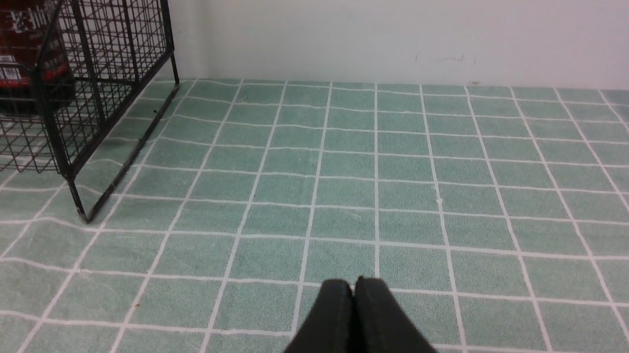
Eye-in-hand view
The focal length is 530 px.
Query: Give me the depth of pixel (289, 303). In cm, please. Round it. Answer in a sentence.
Result: Pixel (289, 303) has a depth from the camera of 33 cm.
Query: Give me the depth of pixel (412, 352). In cm, please. Round it. Answer in a sentence.
Result: Pixel (412, 352) has a depth from the camera of 8 cm.
Query: Give me the depth of pixel (332, 289). In cm, please. Round it. Answer in a sentence.
Result: Pixel (332, 289) has a depth from the camera of 11 cm.
